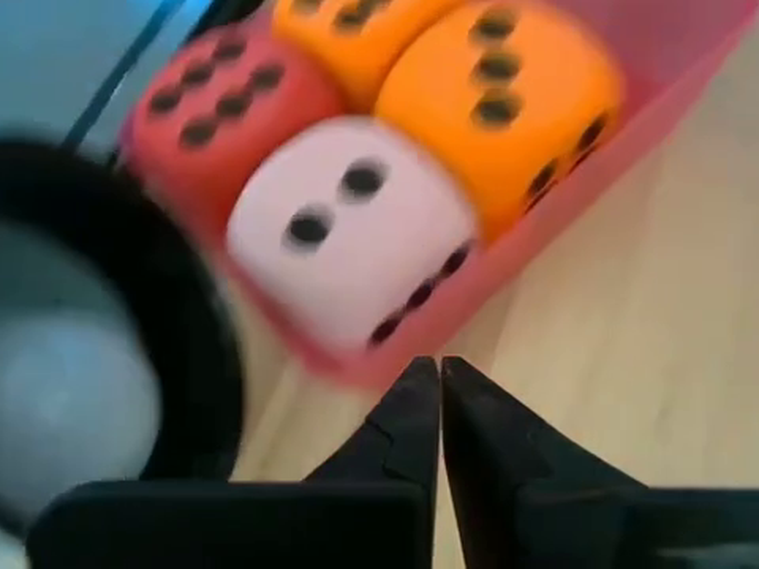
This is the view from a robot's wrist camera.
Query: Would you mind estimating how wide the pink die near (340,229) is, in m? Tell me briefly.
Result: That'd be about 0.078 m.
